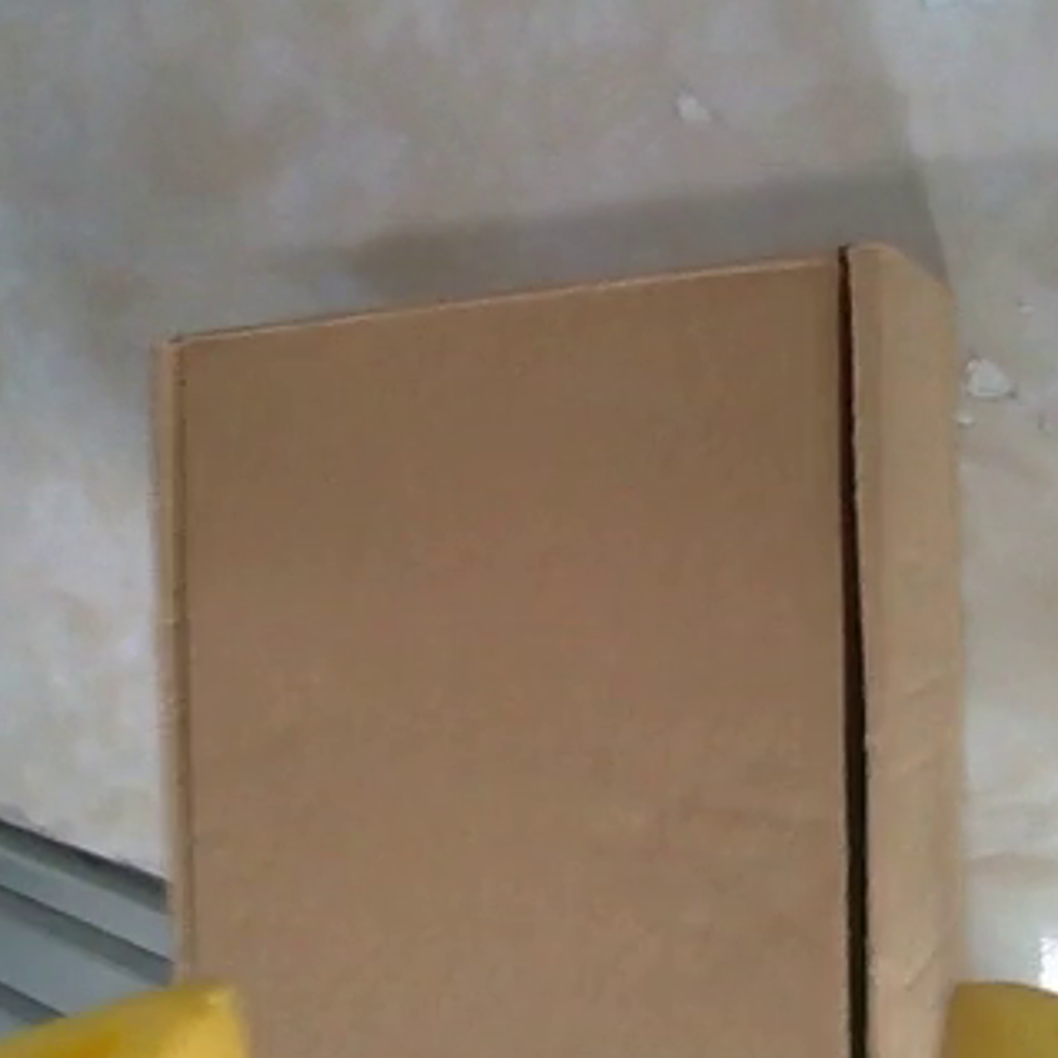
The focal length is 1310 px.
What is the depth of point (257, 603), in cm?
25.9
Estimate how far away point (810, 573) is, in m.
0.199
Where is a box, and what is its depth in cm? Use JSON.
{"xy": [567, 637], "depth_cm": 22.2}
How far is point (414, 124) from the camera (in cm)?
29.9
